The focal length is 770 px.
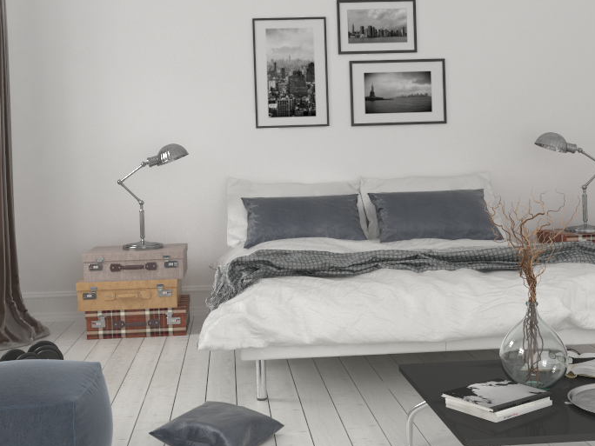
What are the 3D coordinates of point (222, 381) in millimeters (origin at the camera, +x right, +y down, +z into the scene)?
(-380, 795, 3922)

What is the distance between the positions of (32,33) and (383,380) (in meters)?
3.57

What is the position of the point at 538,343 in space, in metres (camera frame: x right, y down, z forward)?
(0.76, 0.38, 2.48)

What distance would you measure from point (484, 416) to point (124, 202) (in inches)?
152

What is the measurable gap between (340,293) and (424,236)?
1.75 metres

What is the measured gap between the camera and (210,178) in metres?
5.67

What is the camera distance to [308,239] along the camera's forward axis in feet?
16.5

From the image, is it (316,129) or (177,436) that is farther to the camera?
(316,129)

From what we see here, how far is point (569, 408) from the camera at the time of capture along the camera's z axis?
2371 mm

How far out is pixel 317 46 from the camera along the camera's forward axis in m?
5.67

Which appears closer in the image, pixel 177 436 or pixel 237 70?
pixel 177 436

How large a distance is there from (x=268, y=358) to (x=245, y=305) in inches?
10.4

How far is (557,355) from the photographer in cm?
247

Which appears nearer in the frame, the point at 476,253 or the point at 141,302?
the point at 476,253

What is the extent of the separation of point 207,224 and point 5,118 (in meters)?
1.60

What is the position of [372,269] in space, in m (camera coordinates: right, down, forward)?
(0.38, 0.23, 3.93)

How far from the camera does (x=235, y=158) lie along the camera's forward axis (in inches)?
223

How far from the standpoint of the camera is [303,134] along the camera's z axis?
5.71 meters

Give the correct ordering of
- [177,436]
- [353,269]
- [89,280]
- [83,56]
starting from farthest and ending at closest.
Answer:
1. [83,56]
2. [89,280]
3. [353,269]
4. [177,436]

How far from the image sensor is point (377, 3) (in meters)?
5.69

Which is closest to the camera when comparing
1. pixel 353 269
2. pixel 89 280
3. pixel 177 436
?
pixel 177 436

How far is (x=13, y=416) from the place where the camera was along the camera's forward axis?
2.34m

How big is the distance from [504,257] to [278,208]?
1.70 metres
